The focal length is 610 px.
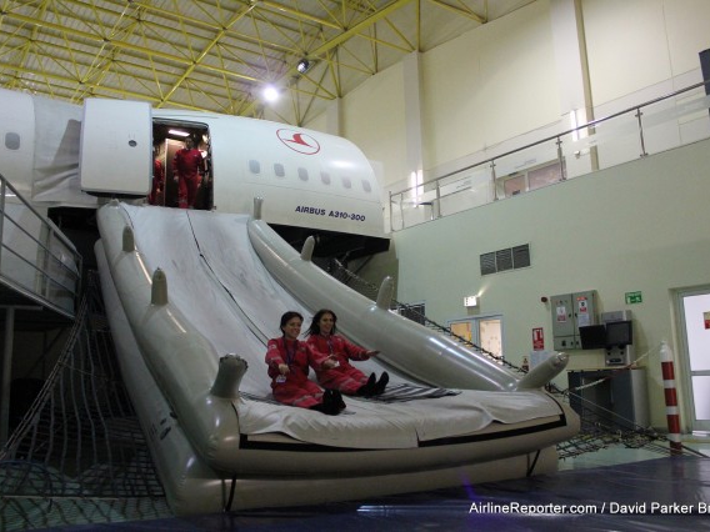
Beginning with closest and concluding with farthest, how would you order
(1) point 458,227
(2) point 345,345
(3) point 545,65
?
1. (2) point 345,345
2. (1) point 458,227
3. (3) point 545,65

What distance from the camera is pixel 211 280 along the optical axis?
21.8ft

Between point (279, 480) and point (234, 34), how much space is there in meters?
16.0

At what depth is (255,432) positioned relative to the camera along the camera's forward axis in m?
3.08

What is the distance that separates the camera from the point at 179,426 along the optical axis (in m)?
3.70

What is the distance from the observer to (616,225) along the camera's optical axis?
25.4 ft

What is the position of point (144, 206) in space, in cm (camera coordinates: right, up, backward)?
(-273, 77, -793)

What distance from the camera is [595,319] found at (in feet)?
25.6

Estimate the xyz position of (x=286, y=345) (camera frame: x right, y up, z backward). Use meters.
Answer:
(-0.49, -0.57, -4.38)

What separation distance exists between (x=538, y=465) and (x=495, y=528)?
1564mm

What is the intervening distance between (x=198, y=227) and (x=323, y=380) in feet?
12.6

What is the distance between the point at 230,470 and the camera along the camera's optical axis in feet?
10.0

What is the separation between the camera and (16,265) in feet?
23.0

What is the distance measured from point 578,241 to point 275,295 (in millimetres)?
4176

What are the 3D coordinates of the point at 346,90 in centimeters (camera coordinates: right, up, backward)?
(-25, 551, -1916)

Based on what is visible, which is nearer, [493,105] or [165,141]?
[165,141]

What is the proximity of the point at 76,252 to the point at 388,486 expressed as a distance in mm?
6371

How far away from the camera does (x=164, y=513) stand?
3.15 m

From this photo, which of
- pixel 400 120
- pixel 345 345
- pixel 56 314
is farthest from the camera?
pixel 400 120

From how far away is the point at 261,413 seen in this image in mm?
3218

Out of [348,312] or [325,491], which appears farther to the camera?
[348,312]

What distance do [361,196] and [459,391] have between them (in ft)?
22.5

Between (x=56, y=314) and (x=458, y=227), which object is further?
(x=458, y=227)
